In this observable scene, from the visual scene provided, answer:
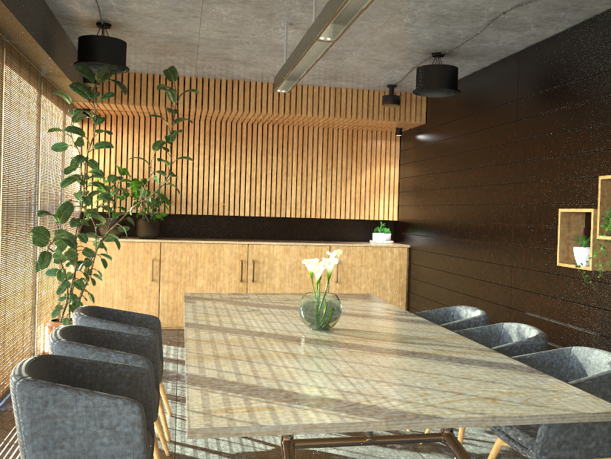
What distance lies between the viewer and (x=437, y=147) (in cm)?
902

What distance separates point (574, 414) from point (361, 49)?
5155 mm

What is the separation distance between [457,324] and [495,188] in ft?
8.31

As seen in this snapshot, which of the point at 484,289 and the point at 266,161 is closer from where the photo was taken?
the point at 484,289

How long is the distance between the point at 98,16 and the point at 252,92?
120 inches

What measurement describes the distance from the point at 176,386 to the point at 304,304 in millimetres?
2573

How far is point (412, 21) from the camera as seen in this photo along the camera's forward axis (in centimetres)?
594

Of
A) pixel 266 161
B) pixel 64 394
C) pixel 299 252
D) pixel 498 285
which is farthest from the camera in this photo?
pixel 266 161

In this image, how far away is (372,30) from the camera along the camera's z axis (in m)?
6.28

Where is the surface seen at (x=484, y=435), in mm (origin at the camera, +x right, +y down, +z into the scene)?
(1420, 1630, 5176)

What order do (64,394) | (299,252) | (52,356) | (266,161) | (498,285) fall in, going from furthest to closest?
(266,161), (299,252), (498,285), (52,356), (64,394)

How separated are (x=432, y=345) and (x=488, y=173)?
12.9 ft

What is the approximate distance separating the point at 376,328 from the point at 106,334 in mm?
1840

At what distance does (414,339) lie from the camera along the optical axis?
4.21 metres

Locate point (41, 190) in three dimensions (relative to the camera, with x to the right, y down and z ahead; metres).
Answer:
(-2.79, -0.41, 7.03)

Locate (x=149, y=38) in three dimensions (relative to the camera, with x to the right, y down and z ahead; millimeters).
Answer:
(-1643, -2004, 6946)

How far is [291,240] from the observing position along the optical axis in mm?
10434

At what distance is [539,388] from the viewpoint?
3.06 meters

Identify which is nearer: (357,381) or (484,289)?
(357,381)

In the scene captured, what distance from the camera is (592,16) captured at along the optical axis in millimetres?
5604

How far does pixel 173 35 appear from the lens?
6761 millimetres

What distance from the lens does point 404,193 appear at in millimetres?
10352

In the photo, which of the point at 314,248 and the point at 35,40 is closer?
the point at 35,40
